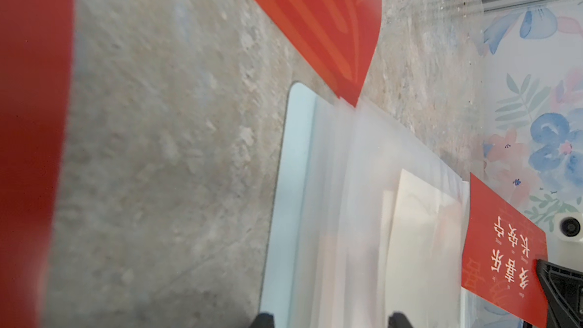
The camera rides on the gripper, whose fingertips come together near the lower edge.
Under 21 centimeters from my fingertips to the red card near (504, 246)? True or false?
False
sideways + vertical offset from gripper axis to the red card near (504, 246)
Right by 15.9 centimeters, down by 13.2 centimeters
